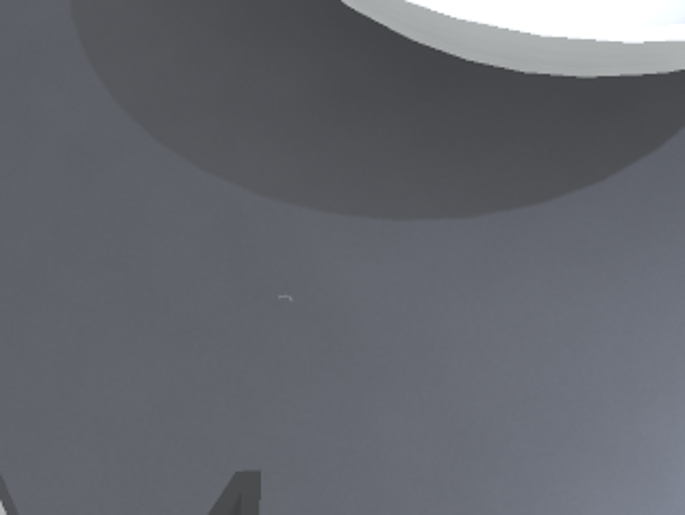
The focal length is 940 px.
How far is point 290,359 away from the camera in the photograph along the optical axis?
161 mm

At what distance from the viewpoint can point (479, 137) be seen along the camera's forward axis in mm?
185

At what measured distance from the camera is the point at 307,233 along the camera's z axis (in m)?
0.174

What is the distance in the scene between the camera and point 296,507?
149 mm

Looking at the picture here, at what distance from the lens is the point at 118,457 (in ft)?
0.501

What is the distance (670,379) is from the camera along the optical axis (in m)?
0.160

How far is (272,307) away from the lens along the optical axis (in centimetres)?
16.6

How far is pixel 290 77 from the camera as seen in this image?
19.3 cm

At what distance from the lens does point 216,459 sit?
153 millimetres
